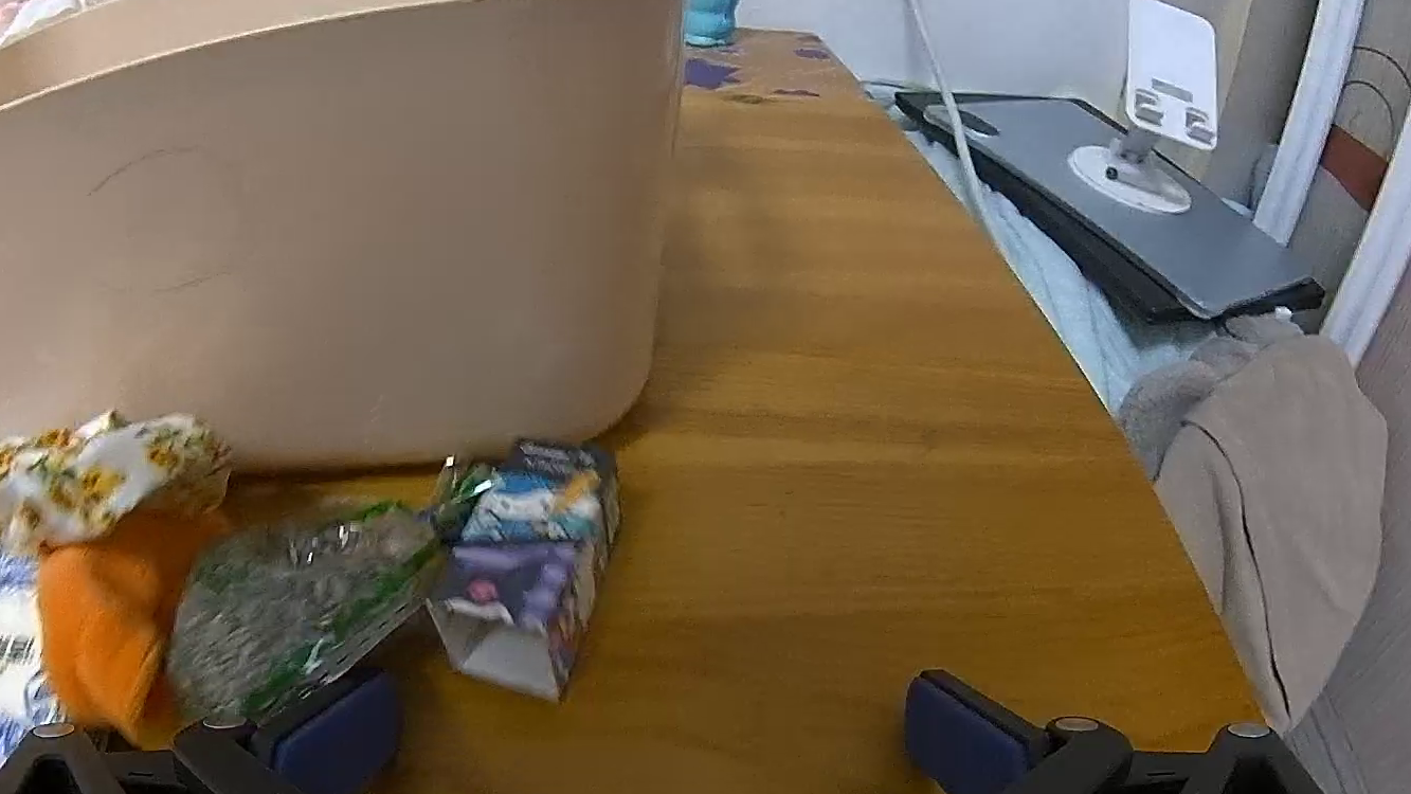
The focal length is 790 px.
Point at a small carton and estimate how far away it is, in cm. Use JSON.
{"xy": [517, 590], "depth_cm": 14.7}
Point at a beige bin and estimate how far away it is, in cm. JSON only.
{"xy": [340, 202], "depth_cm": 13.3}
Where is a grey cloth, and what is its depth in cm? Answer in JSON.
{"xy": [1157, 403], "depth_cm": 34.2}
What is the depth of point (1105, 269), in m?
0.410
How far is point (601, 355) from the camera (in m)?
0.178
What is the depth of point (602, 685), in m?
0.159
